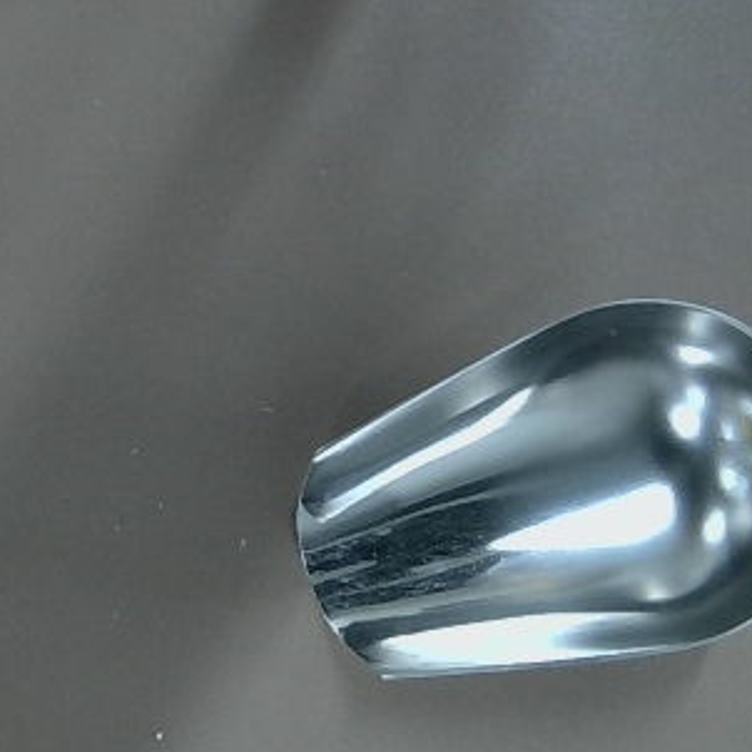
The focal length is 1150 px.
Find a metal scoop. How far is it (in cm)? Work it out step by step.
Position in the image: (568, 494)
Edge pixels: (667, 302), (705, 643)
Apparent size = sqrt((705 - 667)**2 + (643 - 302)**2) = 343 px
Real size ~ 9.5 cm
Depth = focal length * real size / apparent size = 1150 * 9.5 / 343 = 31.9 cm
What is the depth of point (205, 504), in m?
0.356
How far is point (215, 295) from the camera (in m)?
0.362
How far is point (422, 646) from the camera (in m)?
0.336
